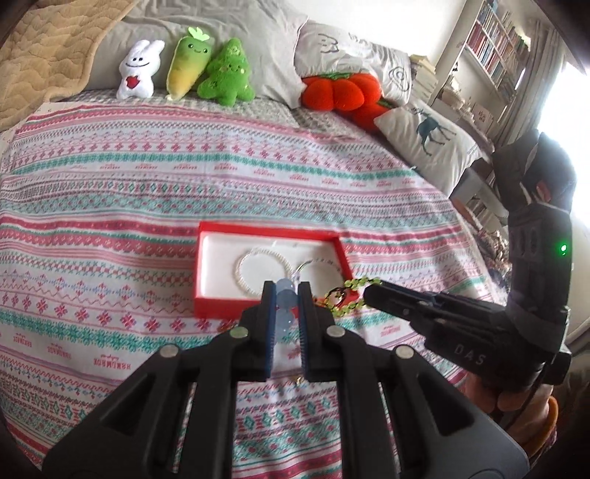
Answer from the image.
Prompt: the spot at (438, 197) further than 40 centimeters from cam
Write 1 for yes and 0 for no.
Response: 1

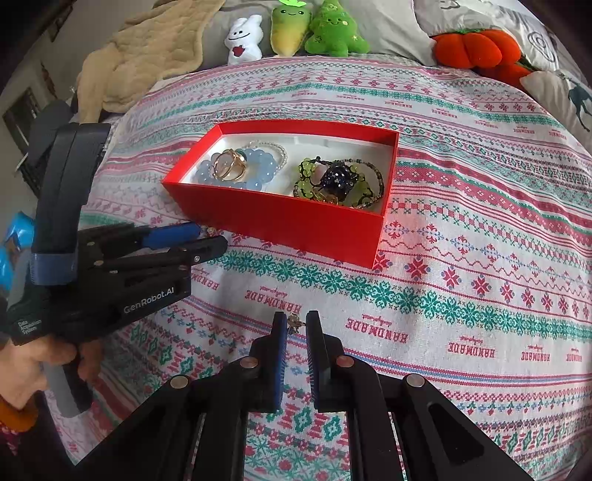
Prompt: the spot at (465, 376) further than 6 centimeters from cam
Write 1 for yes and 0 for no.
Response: 1

